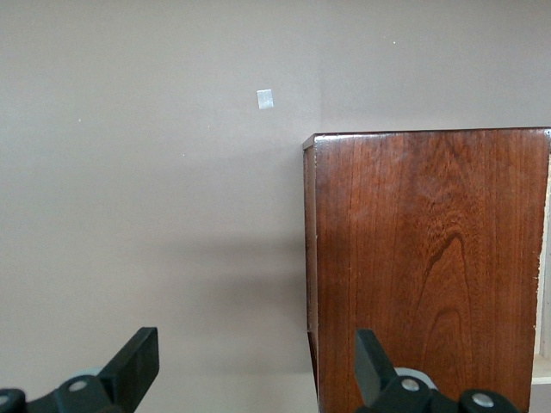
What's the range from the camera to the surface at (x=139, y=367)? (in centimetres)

13.0 centimetres

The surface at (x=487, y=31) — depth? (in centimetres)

53.6 centimetres

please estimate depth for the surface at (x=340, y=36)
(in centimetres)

53.8 centimetres

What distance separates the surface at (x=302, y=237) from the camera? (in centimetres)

58.4 centimetres

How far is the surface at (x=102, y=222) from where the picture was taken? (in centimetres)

58.2 centimetres

